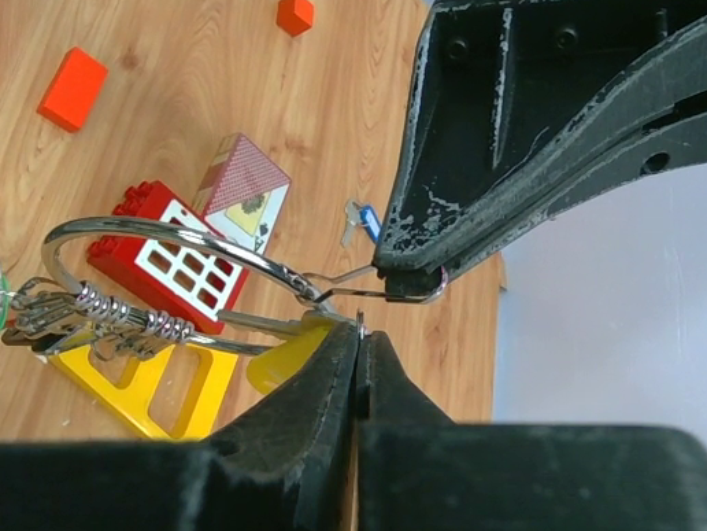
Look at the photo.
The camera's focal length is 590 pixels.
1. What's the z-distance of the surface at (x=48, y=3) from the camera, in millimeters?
Approx. 391 millimetres.
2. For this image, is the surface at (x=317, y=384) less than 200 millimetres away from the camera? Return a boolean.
True
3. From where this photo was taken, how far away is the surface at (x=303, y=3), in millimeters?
Approx. 559 millimetres.
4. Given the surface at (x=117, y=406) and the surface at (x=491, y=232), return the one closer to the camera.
The surface at (x=491, y=232).
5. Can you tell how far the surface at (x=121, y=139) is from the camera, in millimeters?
Approx. 418 millimetres.
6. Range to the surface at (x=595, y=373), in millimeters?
Approx. 733 millimetres.
